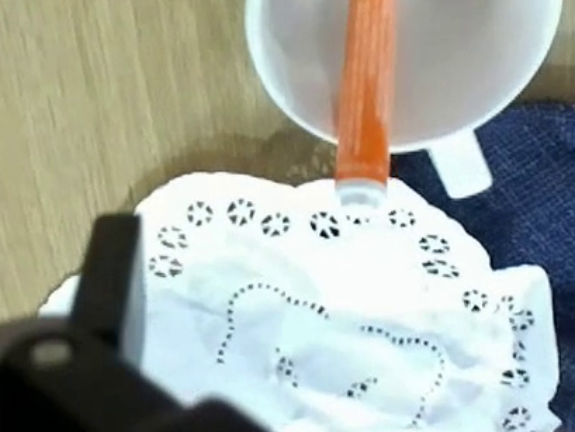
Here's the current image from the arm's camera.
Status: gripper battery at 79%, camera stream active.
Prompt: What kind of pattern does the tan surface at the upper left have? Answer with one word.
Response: Woodgrain

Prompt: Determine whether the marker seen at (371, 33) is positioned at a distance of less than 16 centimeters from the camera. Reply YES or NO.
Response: NO

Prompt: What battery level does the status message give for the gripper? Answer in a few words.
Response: 79%

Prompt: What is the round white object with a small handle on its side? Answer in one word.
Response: Cup

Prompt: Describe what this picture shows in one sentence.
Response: An orange marker rests across the rim of a white cup, with its end over a crumpled white lacy doily, on a wooden surface beside dark blue fabric, with part of a black gripper at the lower left.

